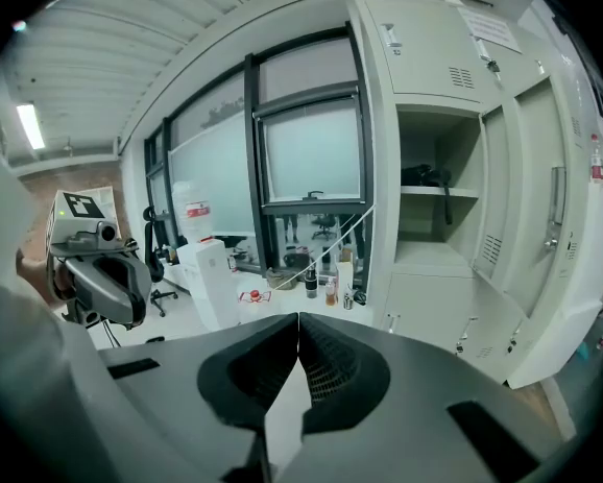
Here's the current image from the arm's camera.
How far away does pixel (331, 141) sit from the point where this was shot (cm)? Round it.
The depth is 101 centimetres.

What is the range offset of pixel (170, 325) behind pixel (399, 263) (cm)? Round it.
Around 88 centimetres deeper.

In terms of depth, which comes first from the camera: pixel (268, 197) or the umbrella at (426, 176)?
The umbrella at (426, 176), it seems.

